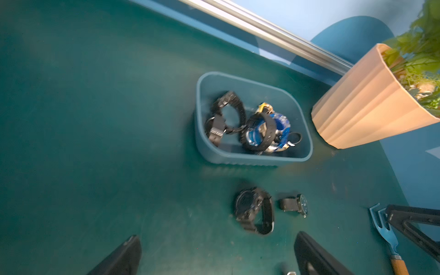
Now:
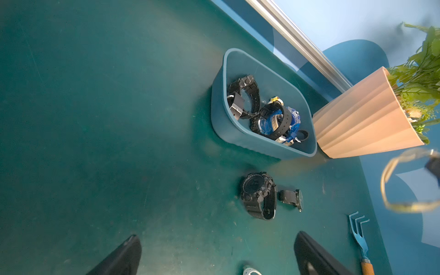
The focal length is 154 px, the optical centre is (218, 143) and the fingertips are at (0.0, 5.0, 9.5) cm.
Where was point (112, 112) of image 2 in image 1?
[103, 162]
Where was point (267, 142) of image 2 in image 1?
[251, 158]
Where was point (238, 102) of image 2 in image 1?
[218, 124]
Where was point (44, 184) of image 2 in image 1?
[52, 241]
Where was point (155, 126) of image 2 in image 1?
[143, 164]
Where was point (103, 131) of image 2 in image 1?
[97, 182]
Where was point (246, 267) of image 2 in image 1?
out of view
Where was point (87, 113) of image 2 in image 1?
[81, 169]
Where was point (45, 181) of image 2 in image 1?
[53, 239]
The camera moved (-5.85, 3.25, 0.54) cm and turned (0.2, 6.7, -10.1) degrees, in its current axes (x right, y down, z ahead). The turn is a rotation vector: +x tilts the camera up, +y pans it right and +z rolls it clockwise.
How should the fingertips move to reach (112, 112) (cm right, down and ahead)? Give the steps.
Match in image 1: (103, 162)
Lens distortion: small
Corrected for the turn = (103, 162) rotated by (-0.2, -6.7, 10.1) degrees = (70, 140)
Disparity in x = 70 − 112 = -42 px
Pixels from centre = 70 − 218 = -148 px
Depth = (focal length × move right − pixels from centre × move ahead) ÷ disparity = (154 × (-5.85) − (-148) × 0.54) ÷ (-42) = (-900.9 − (-79.92)) ÷ (-42) = -820.98 ÷ (-42) = 19.5 cm
Right of the camera ≈ -13.4 cm
Down from the camera ≈ -3.7 cm
From the fingertips = (right, down, depth) − fingertips = (-13.4, -3.7, 19.5) − (0.0, 5.0, 9.5) = (-13.4, -8.7, 10.0) cm
Between the fingers? no
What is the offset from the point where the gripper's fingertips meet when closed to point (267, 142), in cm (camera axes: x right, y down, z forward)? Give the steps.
Match in image 1: (251, 158)
Lens distortion: small
Corrected for the turn = (251, 158) rotated by (-0.2, -6.7, 10.1) degrees = (230, 162)
Disparity in x = 230 − 267 = -37 px
Pixels from centre = 230 − 218 = 12 px
Depth = (focal length × move right − pixels from centre × move ahead) ÷ disparity = (154 × (-5.85) − 12 × 0.54) ÷ (-37) = (-900.9 − 6.48) ÷ (-37) = -907.38 ÷ (-37) = 24.5 cm
Right of the camera = (x − centre x) × depth ÷ focal length = (267 − 218) × 24.5 ÷ 154 = 7.8 cm
Down from the camera = (y − centre y) × depth ÷ focal length = (142 − 143) × 24.5 ÷ 154 = -0.2 cm
From the fingertips = (right, down, depth) − fingertips = (7.8, -0.2, 24.5) − (0.0, 5.0, 9.5) = (7.8, -5.2, 15.0) cm
Between the fingers? no
